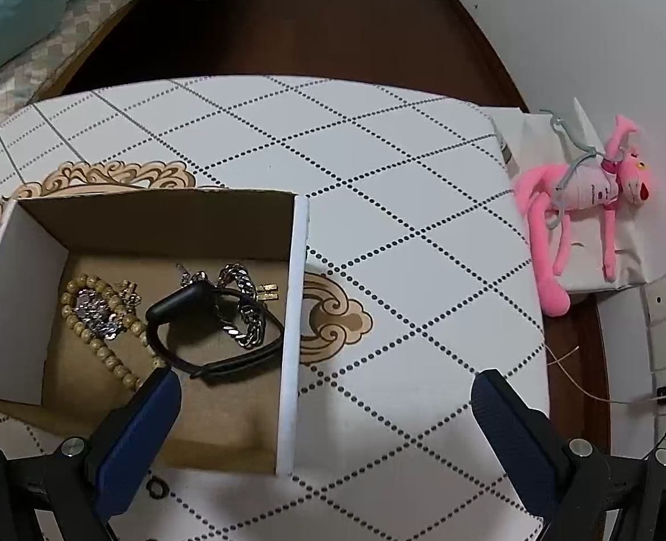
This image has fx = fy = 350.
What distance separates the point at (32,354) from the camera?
6.3 inches
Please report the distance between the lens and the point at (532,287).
9.1 inches
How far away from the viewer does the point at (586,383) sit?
25.0 inches
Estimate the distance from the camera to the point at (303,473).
6.8 inches
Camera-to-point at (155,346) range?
6.7 inches
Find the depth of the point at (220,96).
10.9 inches
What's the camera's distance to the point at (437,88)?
39.7 inches
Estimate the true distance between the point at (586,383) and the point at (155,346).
34.1 inches
